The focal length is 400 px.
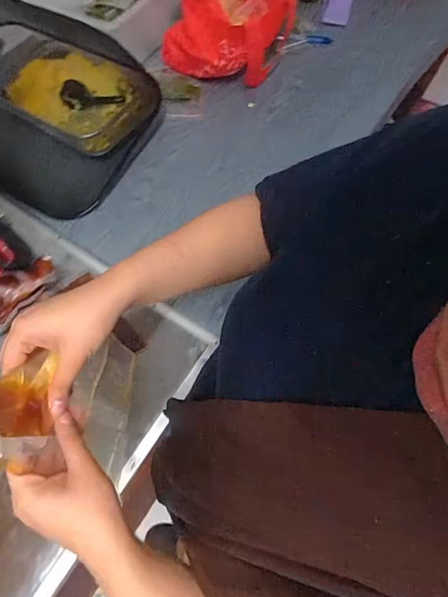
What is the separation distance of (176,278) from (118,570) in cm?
23.0

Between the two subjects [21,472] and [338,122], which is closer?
[21,472]

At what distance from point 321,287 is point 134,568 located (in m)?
0.285

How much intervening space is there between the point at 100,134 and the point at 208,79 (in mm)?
282

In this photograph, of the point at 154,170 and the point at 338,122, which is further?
the point at 338,122

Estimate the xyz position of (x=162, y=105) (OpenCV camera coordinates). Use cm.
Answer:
(-13.1, -39.9, 78.2)

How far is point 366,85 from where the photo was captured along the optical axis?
2.905 feet

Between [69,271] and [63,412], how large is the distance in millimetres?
360

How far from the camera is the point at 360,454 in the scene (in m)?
0.210

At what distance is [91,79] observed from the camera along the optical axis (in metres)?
0.775

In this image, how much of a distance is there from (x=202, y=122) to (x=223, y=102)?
69 mm

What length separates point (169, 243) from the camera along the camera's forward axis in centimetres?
36.6

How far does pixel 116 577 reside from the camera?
0.287 meters

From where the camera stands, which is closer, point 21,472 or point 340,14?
point 21,472

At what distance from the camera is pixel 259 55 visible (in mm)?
798

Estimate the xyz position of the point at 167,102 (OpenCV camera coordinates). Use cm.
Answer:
(-12.2, -41.2, 79.8)

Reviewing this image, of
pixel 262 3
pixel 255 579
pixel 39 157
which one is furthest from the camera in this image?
pixel 262 3

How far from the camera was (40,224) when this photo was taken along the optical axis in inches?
26.17

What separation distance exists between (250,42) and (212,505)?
2.630 feet

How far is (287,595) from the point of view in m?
0.213

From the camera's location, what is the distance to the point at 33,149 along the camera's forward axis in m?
0.694

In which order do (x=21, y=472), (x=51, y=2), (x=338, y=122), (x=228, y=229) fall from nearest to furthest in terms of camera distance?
(x=21, y=472)
(x=228, y=229)
(x=338, y=122)
(x=51, y=2)

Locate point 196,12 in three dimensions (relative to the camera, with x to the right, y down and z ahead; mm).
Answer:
(-58, -562, 744)
